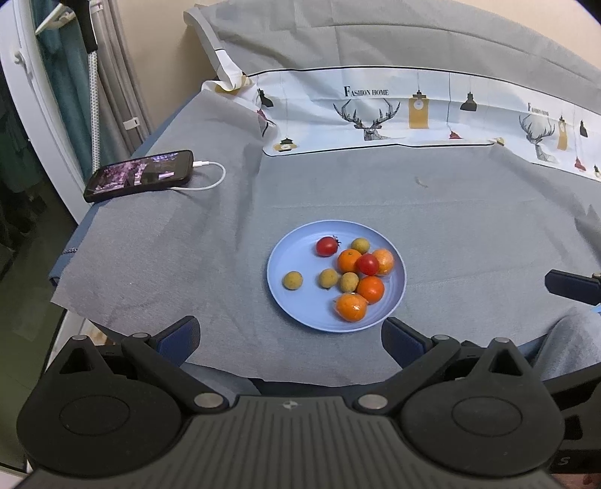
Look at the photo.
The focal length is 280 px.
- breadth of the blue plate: 7.7 inches
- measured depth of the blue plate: 14.6 inches
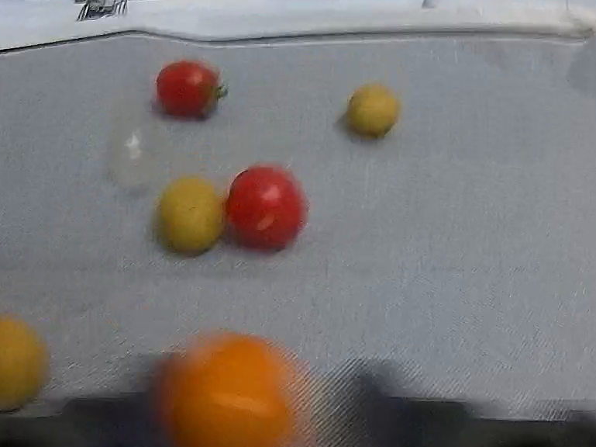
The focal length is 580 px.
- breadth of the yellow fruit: 1.0 inches
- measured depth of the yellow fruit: 8.2 inches
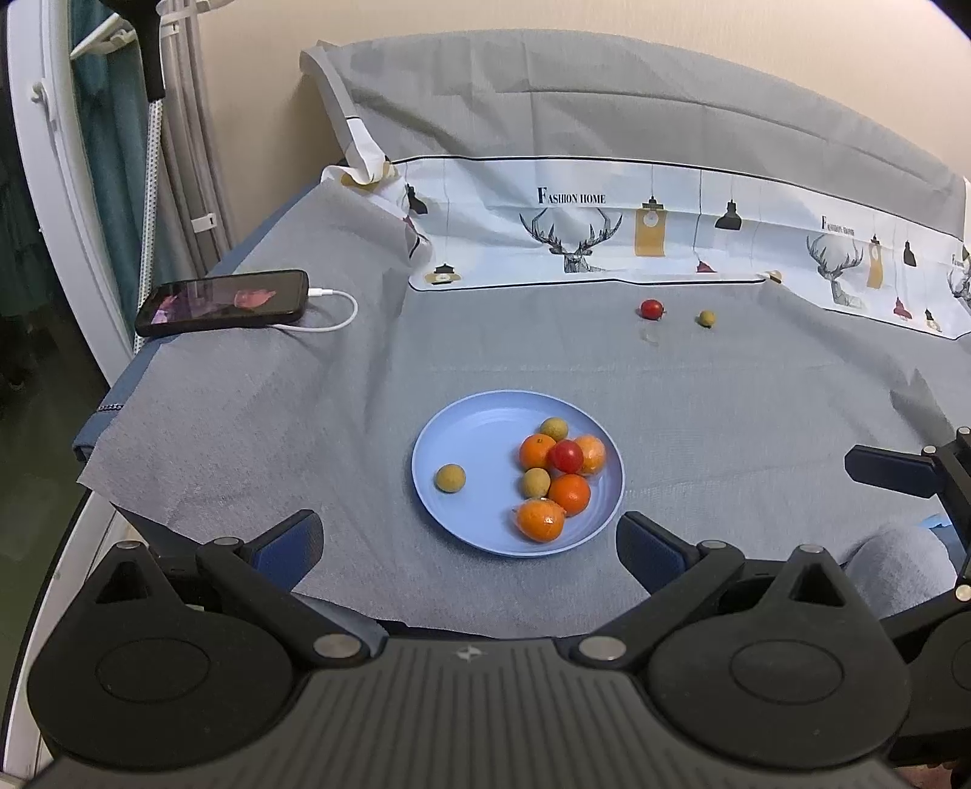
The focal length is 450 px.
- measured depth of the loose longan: 24.4 inches
